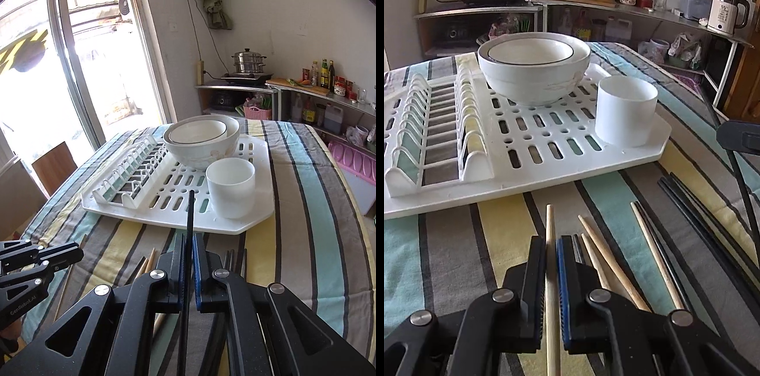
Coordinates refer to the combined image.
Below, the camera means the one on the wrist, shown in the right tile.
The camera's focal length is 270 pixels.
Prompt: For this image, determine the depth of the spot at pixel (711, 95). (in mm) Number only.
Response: 1372

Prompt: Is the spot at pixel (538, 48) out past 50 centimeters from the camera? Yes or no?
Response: no

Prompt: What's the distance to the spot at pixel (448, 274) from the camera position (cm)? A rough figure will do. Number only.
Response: 19

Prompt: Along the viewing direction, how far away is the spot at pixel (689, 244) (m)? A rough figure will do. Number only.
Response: 0.23

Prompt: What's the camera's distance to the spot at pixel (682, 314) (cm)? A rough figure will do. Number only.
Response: 7

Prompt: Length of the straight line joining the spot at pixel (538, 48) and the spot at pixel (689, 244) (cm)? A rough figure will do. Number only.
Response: 34

